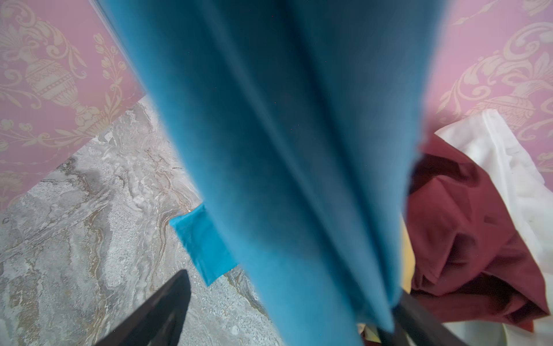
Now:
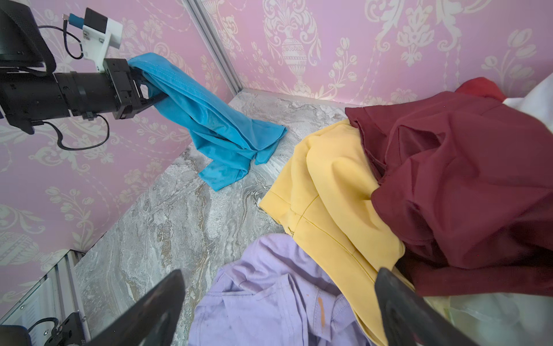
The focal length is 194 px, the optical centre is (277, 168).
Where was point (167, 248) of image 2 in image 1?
[31, 314]
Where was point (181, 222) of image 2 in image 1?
[59, 270]
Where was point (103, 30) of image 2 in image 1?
out of view
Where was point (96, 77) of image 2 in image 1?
out of view
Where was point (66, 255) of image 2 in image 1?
out of view
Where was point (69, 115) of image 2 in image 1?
out of view
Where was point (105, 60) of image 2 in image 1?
out of view
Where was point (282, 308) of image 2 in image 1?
out of view
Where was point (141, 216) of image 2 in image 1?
out of view
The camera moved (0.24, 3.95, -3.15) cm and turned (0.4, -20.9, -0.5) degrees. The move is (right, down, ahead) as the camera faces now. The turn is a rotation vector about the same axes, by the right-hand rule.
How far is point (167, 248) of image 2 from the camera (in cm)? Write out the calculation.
In image 1: (31, 314)
Lens distortion: small, but non-square pixels can throw off triangulation
Estimated depth ≈ 44.6 cm
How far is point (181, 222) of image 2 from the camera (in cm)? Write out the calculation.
In image 1: (59, 270)
Lens distortion: small, but non-square pixels can throw off triangulation
Estimated depth ≈ 47.6 cm
